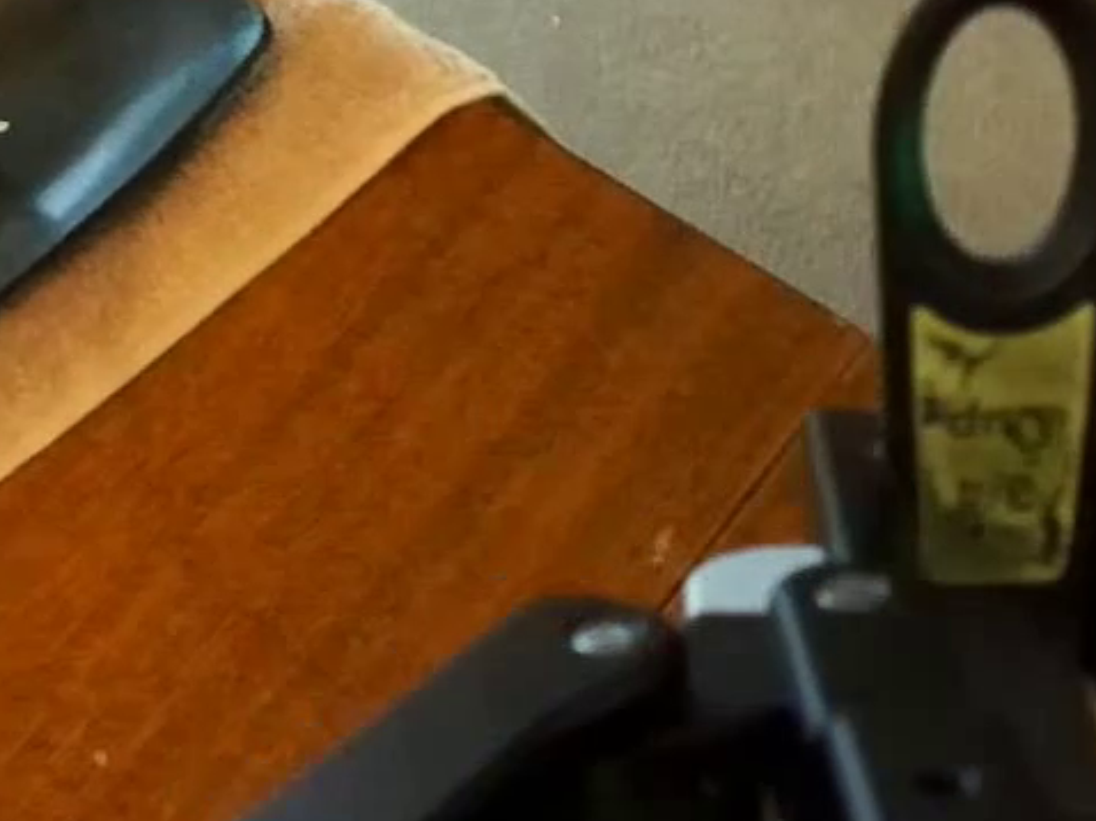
**Question:** Edge to edge, how wide is the yellow label?
**Answer:** 0.015 m

**Question:** Give me the range from the camera to the yellow label.
**Answer:** 0.147 m

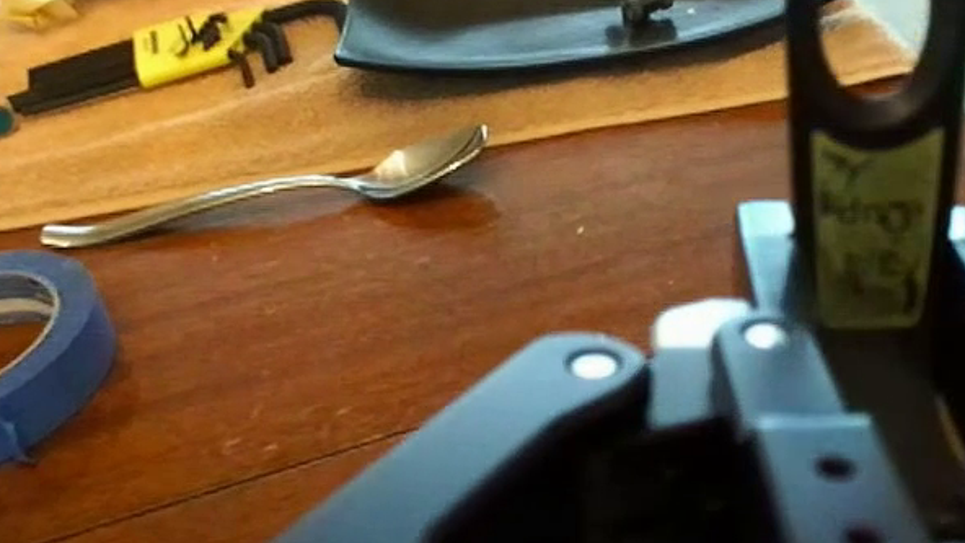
**Question:** Give me the range from the camera to the spoon.
**Answer:** 0.540 m

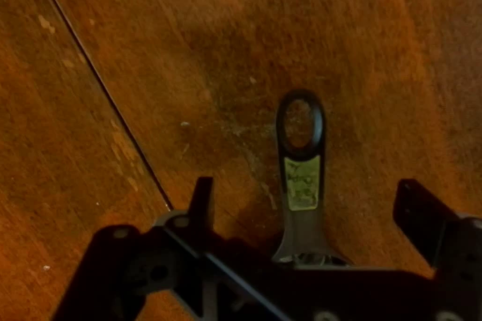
**Question:** Give me the range from the camera to the yellow label.
**Answer:** 0.161 m

